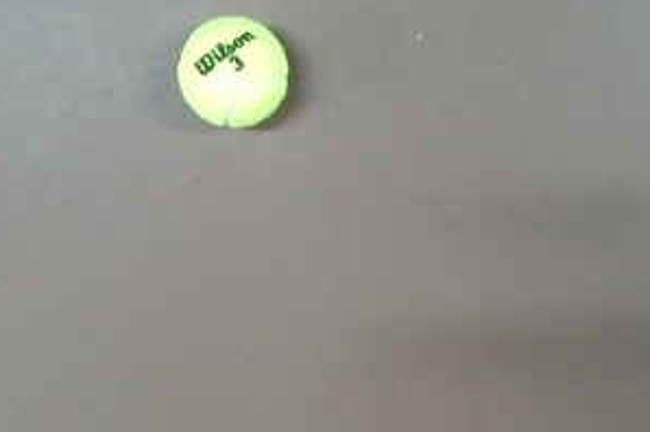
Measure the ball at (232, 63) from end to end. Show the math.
Actual size ≈ 6.7 cm
Endpoints: (232, 16), (232, 127)
Size in pixels = 127 − 16 = 111 px
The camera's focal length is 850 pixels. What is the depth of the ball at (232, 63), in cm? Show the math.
Distance = focal length × actual size / size in pixels = 850 × 6.7 / 111 = 51.3 cm
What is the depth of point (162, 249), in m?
0.591
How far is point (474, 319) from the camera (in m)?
0.596
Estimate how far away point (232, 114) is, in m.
0.523
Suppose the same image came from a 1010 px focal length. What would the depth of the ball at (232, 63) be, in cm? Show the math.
Distance = focal length × actual size / size in pixels = 1010 × 6.7 / 111 = 61.0 cm
